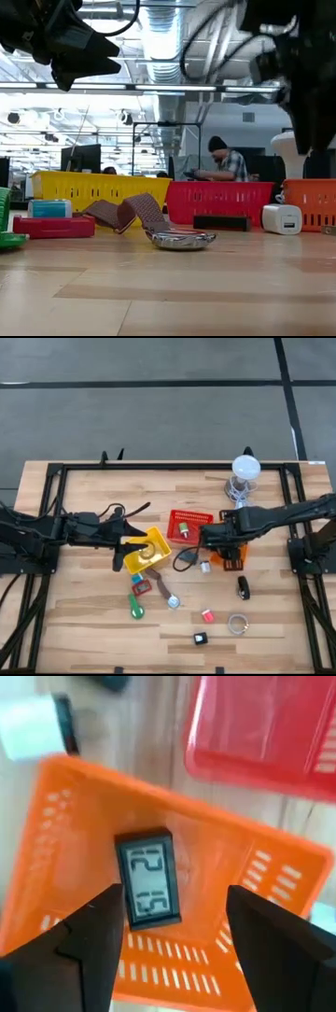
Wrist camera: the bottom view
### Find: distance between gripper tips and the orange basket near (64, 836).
10.1cm

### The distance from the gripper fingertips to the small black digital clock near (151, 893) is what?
8.2cm

